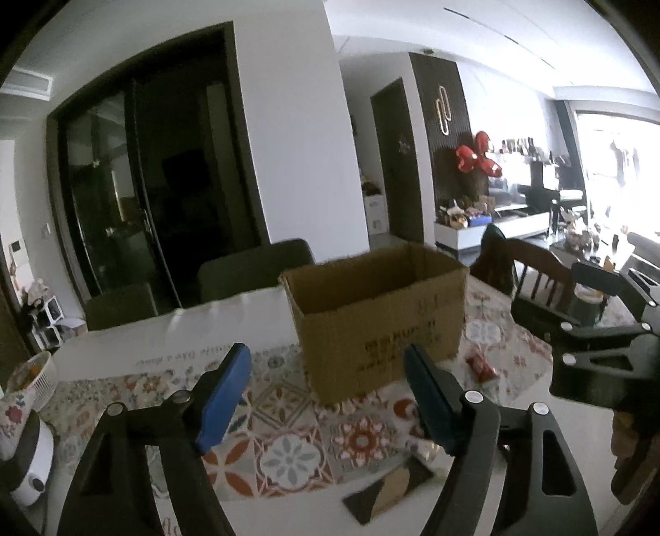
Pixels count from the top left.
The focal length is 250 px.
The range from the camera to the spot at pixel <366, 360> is 30.1 centimeters.
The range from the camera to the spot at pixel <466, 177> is 233.3 centimeters.
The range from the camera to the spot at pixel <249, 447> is 26.6 centimeters.
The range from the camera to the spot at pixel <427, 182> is 244.8 centimeters.
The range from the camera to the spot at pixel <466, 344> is 37.4 centimeters.
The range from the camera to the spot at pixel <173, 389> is 37.7 centimeters.
